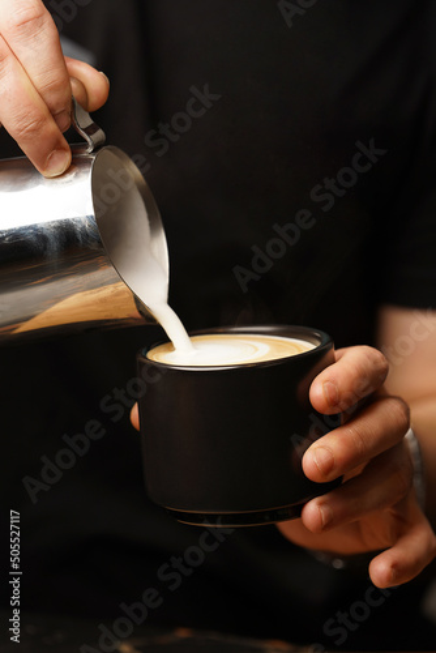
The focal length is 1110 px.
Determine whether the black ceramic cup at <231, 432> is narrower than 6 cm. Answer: no
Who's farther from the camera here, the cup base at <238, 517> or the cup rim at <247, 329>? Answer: the cup rim
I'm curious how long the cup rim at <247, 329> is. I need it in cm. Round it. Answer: around 9 cm
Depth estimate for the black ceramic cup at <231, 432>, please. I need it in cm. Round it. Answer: around 46 cm
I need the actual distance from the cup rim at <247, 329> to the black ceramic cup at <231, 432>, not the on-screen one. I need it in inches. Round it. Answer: around 4 in
